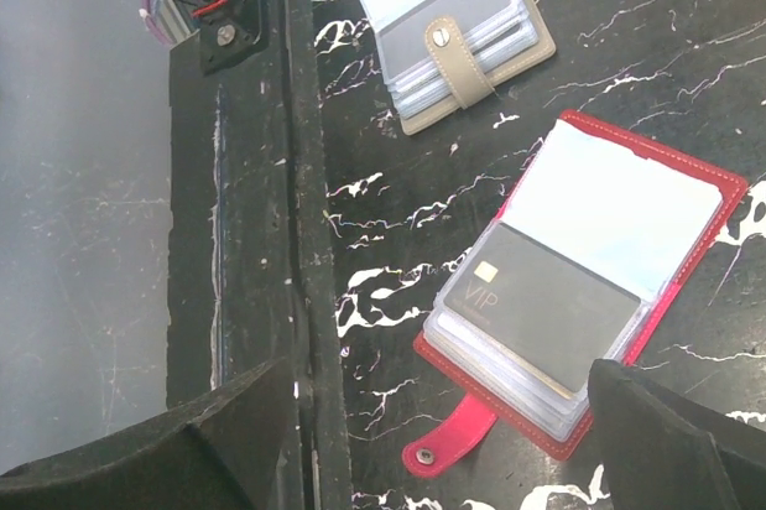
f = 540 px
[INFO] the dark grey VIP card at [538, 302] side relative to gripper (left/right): Right.
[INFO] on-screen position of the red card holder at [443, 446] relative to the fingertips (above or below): Below.
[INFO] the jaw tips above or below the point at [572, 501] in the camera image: Above.
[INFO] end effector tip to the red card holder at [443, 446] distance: 0.133 m.
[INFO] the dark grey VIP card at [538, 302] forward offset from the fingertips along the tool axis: 0.087 m.
